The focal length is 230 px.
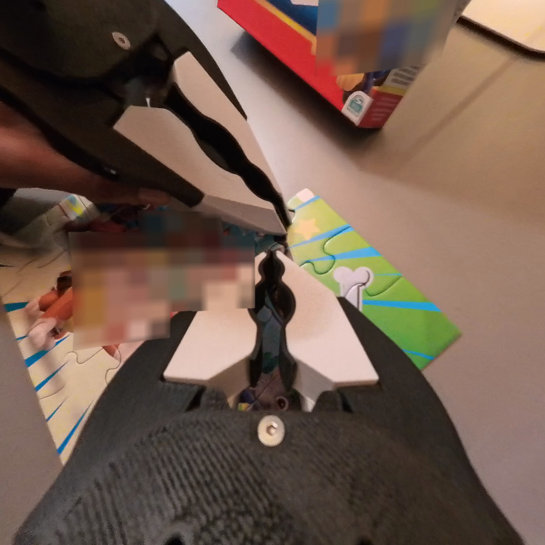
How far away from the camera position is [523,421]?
0.116 meters

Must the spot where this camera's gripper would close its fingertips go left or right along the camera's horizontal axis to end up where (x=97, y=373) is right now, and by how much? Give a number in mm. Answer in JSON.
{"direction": "left", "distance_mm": 116}

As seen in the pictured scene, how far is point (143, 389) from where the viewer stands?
0.062 metres

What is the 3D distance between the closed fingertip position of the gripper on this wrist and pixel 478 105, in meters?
0.186

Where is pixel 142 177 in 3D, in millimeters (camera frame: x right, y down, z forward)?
(-52, -38, 91)

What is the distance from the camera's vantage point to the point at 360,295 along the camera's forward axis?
144 mm

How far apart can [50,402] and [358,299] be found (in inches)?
8.30

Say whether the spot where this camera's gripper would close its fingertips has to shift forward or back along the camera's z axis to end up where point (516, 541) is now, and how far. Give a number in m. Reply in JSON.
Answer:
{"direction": "back", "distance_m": 0.113}

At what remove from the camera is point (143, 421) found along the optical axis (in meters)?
0.055

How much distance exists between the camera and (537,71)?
0.168 meters

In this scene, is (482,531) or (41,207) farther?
(41,207)

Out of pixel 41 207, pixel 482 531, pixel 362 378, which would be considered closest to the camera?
pixel 482 531

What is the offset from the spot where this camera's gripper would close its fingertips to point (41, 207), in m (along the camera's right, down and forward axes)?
(-0.198, -0.041, 0.043)

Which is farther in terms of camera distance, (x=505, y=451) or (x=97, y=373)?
(x=97, y=373)

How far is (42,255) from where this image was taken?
0.599ft

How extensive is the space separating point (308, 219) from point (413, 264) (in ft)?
0.240

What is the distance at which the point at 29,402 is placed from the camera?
0.152 m

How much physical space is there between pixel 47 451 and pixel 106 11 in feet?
0.754

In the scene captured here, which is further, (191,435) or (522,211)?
(522,211)

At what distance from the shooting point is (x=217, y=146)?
0.130 meters

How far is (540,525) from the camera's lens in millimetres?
105

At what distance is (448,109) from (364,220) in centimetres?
11.0

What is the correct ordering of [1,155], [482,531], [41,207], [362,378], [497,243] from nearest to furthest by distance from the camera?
[482,531] → [362,378] → [1,155] → [497,243] → [41,207]

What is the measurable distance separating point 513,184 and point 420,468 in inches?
7.52

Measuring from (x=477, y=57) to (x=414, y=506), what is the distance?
285 mm

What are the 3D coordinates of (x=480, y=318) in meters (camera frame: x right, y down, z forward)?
(0.119, 0.026, 0.131)

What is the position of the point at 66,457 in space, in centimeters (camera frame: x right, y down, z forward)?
(-12.6, 11.3, 14.0)
